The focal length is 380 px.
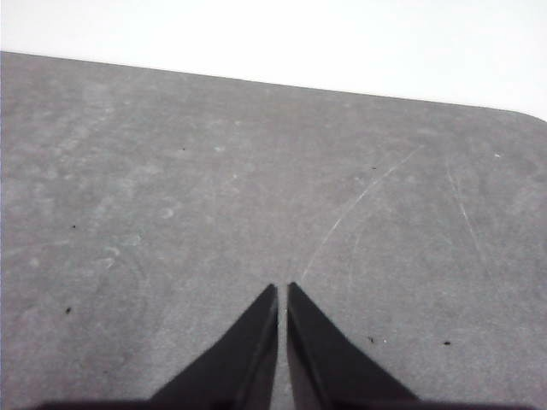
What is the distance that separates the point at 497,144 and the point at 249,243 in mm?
452

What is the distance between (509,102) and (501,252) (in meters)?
0.480

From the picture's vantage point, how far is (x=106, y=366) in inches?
8.60

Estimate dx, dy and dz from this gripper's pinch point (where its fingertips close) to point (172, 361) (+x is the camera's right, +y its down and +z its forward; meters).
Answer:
(-0.064, 0.063, 0.103)

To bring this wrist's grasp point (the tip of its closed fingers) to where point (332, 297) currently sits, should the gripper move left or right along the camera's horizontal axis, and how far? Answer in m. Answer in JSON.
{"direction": "right", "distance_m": 0.038}

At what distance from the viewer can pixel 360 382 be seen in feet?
0.232

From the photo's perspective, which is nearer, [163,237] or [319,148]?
[163,237]

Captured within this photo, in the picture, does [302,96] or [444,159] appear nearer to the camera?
[444,159]

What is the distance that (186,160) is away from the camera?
423mm

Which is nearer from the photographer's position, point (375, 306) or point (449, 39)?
point (375, 306)

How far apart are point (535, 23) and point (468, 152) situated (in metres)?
0.286

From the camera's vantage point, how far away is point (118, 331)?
0.779 ft

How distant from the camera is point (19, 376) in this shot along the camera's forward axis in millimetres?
206

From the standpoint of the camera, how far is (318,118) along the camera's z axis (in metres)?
0.578

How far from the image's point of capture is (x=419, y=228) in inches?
14.65

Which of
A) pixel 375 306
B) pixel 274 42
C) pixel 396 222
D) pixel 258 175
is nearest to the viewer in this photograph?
pixel 375 306

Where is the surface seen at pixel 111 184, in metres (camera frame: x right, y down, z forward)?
(-0.159, -0.018, 0.365)

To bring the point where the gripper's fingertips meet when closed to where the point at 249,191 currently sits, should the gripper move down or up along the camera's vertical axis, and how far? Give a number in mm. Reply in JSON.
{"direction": "up", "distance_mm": 42}

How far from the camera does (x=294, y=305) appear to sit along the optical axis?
0.341 feet

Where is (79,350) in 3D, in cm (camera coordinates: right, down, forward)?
(-11.6, 8.5, 22.4)

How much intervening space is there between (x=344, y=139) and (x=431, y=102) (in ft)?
0.926

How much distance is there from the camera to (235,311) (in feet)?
0.860

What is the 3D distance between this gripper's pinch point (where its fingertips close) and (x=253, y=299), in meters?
0.156

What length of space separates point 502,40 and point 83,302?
72.0 cm

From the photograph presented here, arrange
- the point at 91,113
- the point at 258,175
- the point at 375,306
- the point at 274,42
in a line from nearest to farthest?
the point at 375,306
the point at 258,175
the point at 91,113
the point at 274,42

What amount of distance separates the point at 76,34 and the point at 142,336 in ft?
1.937

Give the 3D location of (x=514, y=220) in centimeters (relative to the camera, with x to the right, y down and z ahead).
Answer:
(24.5, 1.8, 40.5)
